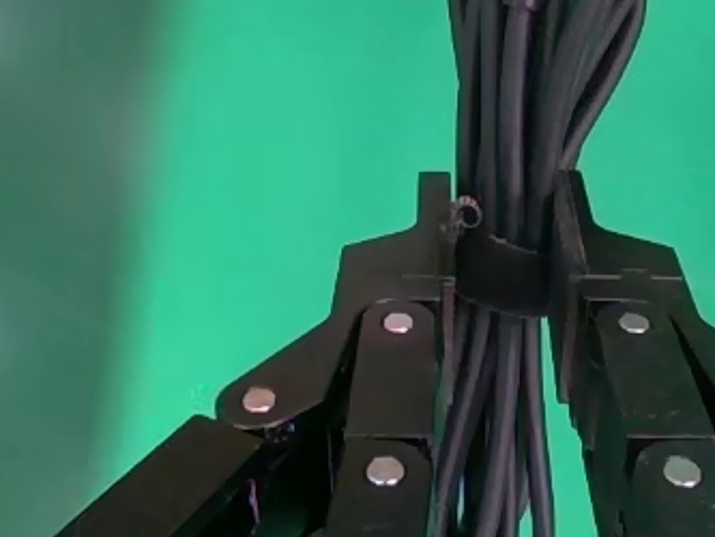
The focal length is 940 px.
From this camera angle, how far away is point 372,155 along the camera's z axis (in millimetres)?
301

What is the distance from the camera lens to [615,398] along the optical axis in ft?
0.345

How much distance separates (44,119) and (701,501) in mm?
310

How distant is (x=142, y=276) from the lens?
0.350m

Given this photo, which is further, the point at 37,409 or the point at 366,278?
the point at 37,409

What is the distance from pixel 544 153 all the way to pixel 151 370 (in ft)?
0.787

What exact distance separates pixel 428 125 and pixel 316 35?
0.047 meters

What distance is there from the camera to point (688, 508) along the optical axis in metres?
0.088

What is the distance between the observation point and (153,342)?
0.356m

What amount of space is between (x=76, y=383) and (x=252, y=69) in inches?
5.79

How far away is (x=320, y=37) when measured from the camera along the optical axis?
0.298m

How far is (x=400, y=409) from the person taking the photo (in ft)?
0.348

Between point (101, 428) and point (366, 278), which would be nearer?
point (366, 278)

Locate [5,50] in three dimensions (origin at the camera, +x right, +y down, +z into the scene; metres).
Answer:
(-0.128, -0.081, 0.350)

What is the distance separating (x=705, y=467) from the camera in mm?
93

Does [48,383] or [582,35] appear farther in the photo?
[48,383]

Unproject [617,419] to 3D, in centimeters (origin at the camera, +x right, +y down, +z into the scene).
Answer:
(2.9, 1.7, 10.4)

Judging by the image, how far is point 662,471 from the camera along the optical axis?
0.093m

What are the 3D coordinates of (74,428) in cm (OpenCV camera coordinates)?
(-10.9, 6.1, 38.3)

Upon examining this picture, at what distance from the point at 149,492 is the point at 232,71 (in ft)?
0.767

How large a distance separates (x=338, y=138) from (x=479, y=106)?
15.2cm
